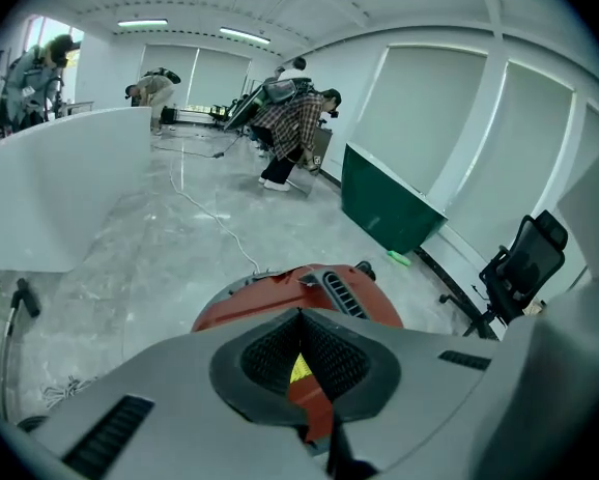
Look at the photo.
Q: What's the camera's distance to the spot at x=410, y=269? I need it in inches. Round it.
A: about 50 in
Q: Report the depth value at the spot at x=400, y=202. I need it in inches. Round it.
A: about 45 in
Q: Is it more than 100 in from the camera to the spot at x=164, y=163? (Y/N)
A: N
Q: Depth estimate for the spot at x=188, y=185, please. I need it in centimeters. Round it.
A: about 107 cm
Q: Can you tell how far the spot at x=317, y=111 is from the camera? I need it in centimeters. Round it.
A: about 105 cm
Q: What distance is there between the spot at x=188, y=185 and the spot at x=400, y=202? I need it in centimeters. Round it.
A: about 173 cm
